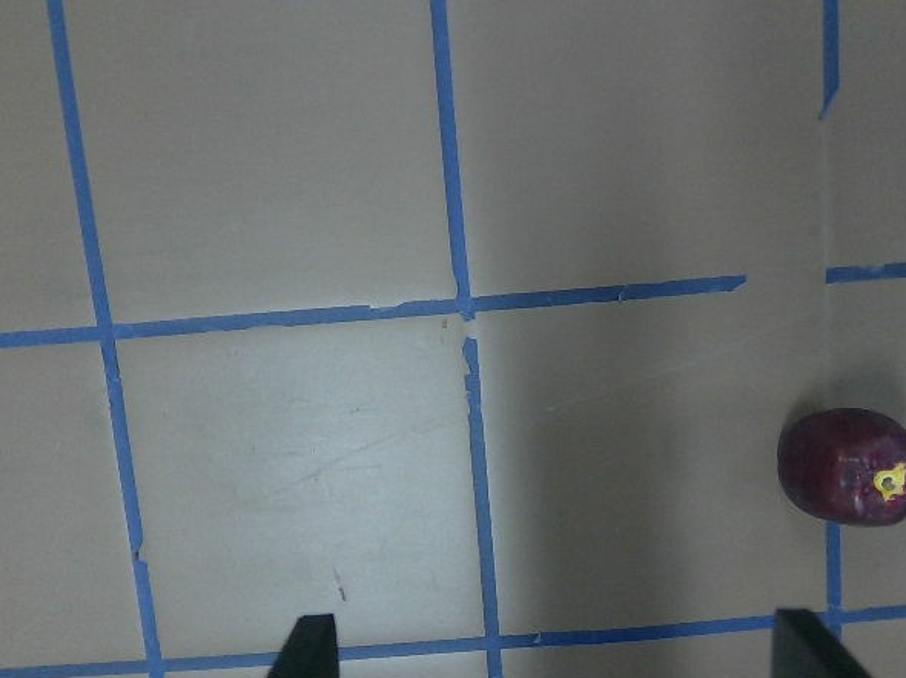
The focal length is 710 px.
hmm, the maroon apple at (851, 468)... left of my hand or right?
right
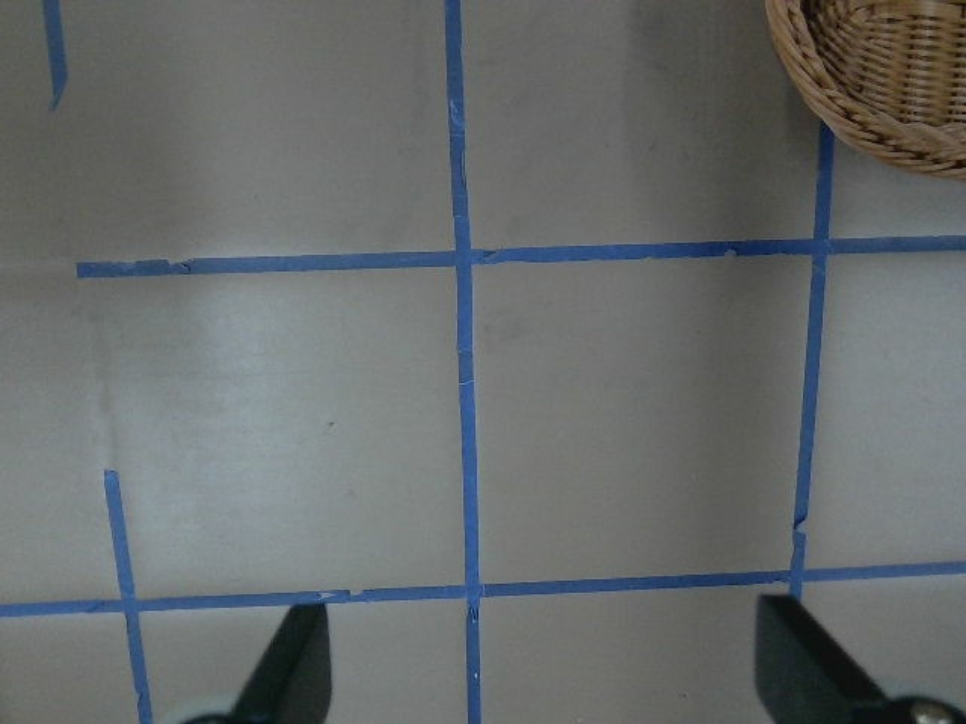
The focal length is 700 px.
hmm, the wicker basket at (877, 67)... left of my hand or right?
right
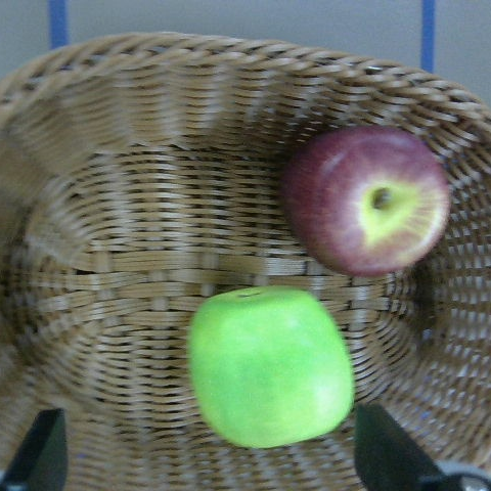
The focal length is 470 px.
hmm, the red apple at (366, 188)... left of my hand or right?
right
